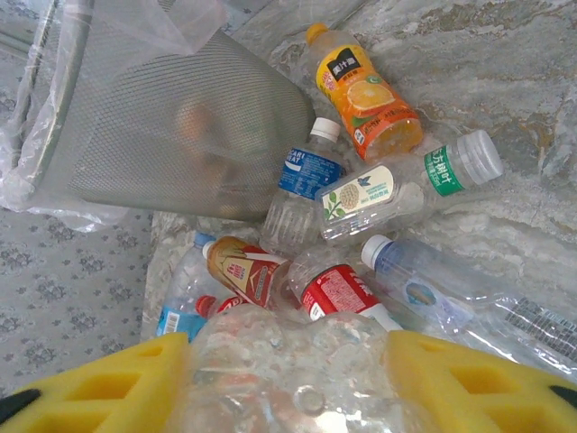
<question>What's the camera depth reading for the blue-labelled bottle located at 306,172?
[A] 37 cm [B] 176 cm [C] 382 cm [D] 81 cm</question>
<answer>[A]</answer>
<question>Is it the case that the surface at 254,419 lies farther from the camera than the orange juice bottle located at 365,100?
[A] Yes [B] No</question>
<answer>[B]</answer>
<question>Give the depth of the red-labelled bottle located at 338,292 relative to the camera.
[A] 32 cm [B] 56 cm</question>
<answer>[A]</answer>
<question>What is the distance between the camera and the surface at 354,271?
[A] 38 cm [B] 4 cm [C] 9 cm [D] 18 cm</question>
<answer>[A]</answer>
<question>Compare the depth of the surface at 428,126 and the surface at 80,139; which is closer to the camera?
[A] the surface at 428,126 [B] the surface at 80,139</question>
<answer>[B]</answer>
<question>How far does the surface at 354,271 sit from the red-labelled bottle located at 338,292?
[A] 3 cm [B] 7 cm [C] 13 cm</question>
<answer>[B]</answer>
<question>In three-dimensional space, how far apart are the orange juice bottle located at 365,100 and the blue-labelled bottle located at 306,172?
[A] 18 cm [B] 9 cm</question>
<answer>[B]</answer>
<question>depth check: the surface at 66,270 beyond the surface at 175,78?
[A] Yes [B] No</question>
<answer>[A]</answer>
